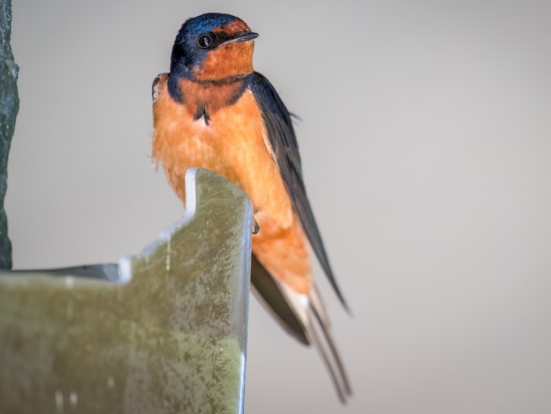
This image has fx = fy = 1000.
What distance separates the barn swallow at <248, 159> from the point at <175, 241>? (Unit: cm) about 9.8 cm
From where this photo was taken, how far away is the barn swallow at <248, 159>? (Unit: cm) about 37.4 cm
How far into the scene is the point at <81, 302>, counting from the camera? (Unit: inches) about 10.2 in
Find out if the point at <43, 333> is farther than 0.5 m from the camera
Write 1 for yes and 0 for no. 0
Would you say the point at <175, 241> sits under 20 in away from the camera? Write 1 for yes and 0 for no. 1
